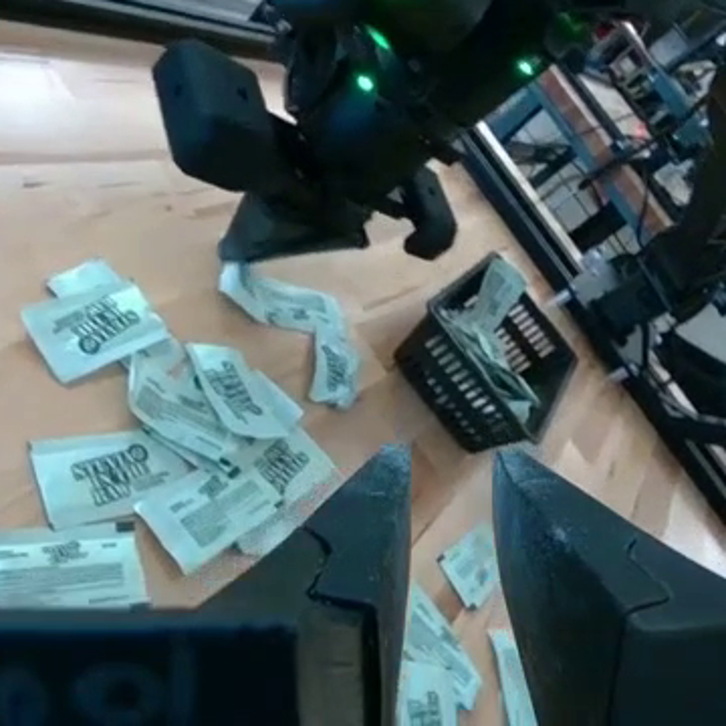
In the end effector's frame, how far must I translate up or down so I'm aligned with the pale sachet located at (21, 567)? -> down: 84 mm
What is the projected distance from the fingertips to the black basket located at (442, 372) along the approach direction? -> 305 mm
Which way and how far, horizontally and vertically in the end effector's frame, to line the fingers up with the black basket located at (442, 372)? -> right: 17 mm and down: 93 mm
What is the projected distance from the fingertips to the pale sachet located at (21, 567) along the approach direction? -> 87 mm
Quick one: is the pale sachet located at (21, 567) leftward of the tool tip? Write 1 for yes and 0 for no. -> 1
